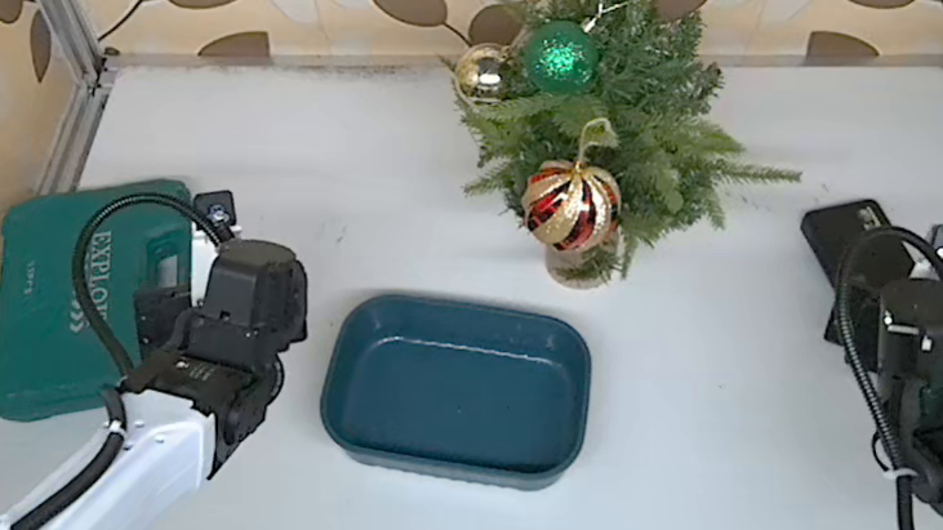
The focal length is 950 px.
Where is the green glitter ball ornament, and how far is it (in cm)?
(563, 57), 71.8 cm
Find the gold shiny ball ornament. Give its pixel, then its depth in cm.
(484, 74), 79.9 cm
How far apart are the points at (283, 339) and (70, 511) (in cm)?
32.3
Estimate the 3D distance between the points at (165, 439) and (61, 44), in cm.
79.7
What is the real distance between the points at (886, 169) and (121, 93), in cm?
95.1
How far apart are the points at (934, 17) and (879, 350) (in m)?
0.660
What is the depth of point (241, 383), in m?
0.637
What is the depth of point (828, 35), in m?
1.250
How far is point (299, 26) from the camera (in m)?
1.234
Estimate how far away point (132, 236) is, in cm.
100.4
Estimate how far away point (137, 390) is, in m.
0.612
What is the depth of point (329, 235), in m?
1.065
